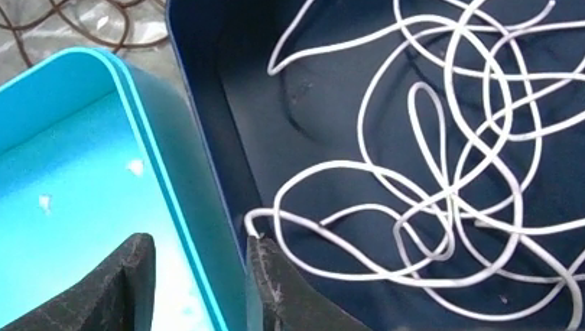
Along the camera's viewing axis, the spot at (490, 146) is 24.0 cm out.
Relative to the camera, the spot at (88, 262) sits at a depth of 27.5 cm.
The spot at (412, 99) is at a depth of 24.8 cm.
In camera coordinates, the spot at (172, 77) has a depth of 27.7 cm.
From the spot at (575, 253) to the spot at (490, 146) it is 4.7 cm.
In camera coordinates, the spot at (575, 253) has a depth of 22.9 cm.
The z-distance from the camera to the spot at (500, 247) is 23.6 cm.
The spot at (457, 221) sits 23.6 cm from the camera.
